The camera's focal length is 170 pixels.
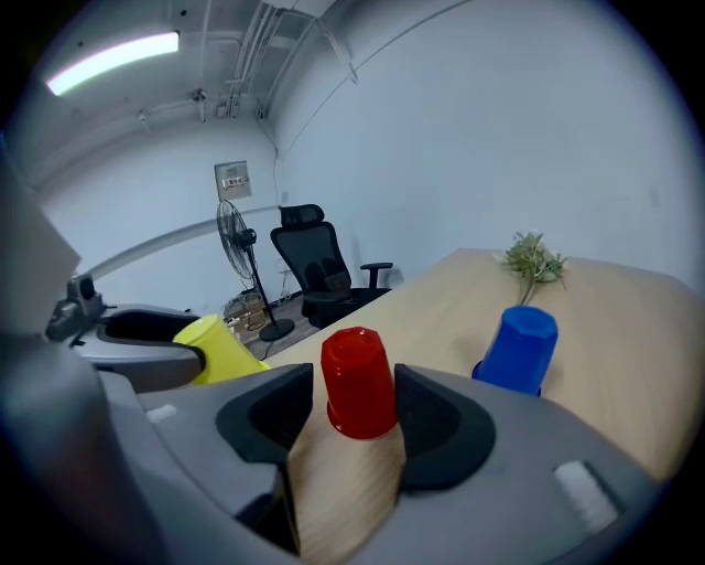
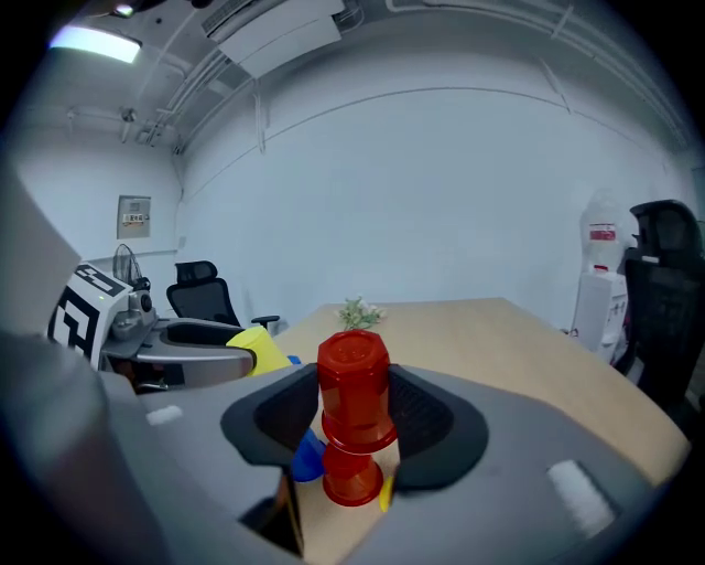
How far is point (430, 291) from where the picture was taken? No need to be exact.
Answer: 92 centimeters.
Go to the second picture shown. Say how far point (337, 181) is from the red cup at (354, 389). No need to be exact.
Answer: 114 centimeters.
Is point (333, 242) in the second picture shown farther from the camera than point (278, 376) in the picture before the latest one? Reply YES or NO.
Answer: YES.
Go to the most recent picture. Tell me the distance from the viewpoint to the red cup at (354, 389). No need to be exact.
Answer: 10 centimeters.
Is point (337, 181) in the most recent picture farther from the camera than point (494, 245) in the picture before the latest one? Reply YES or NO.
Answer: YES.
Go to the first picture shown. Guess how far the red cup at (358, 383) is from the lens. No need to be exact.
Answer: 10 centimeters.
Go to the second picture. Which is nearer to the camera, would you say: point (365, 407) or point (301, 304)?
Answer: Point (365, 407).
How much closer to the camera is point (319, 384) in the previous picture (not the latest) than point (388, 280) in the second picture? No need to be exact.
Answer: 80 centimeters.
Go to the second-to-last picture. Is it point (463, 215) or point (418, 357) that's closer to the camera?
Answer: Point (418, 357).
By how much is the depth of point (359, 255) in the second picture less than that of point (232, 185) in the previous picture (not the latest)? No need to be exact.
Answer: 79 centimeters.
